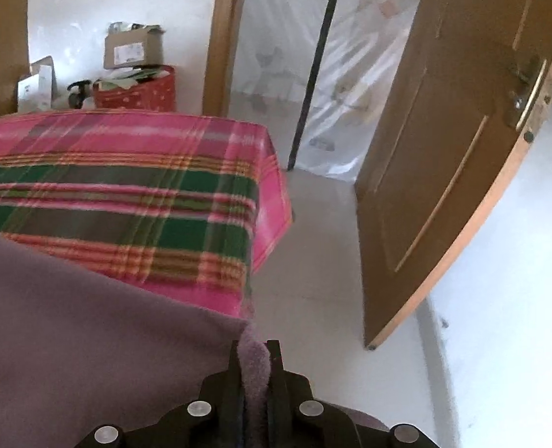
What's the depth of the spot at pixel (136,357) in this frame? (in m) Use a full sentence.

The distance between the lens and the spot at pixel (136,357) is 0.120 meters.

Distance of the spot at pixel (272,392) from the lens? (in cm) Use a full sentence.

Looking through the camera, the spot at pixel (272,392) is about 7.7 centimeters away.

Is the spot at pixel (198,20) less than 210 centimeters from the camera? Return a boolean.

True

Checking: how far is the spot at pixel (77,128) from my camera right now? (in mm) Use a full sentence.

The z-distance from the camera to the spot at pixel (77,128) is 341 millimeters.

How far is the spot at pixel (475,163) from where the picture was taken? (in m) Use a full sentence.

Relative to the camera, the spot at pixel (475,163) sits at a depth of 0.588 meters.

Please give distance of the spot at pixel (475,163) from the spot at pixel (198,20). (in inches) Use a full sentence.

As the crow flies, the spot at pixel (475,163) to the spot at pixel (198,20) is 42.4 inches.

